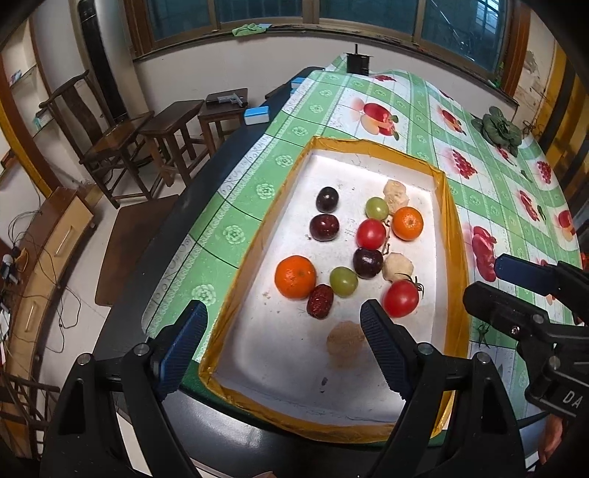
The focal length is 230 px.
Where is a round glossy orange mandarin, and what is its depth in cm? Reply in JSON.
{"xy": [295, 276], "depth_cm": 17.9}
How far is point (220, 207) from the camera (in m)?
0.227
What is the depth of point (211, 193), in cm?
26.8
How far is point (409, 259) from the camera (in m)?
0.214
